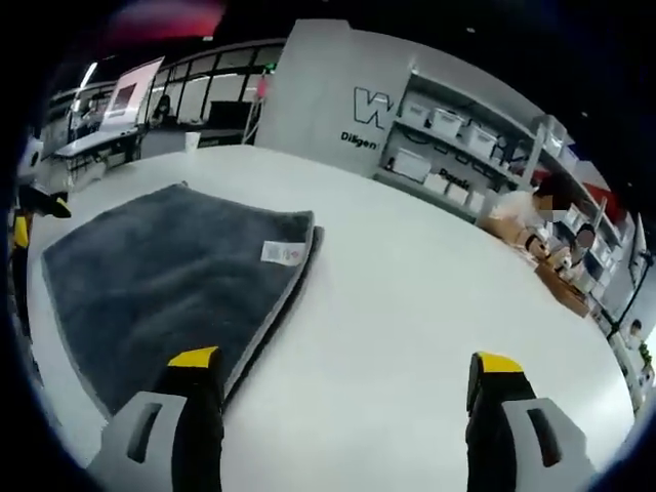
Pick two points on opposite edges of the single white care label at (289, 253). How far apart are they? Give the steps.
True size ≈ 5.3 cm
Edge pixels: (262, 252), (305, 255)
Size in pixels = √((305 - 262)² + (255 - 252)²) = 43 px
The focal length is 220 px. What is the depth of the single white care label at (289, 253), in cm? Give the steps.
Depth = focal length × true size / size in pixels = 220 × 5.3 / 43 = 27.1 cm
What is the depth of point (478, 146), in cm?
159.1
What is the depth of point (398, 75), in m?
1.917
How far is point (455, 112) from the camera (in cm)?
191.0
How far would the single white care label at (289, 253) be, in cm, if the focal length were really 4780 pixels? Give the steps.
Depth = focal length × true size / size in pixels = 4780 × 5.3 / 43 = 589.2 cm
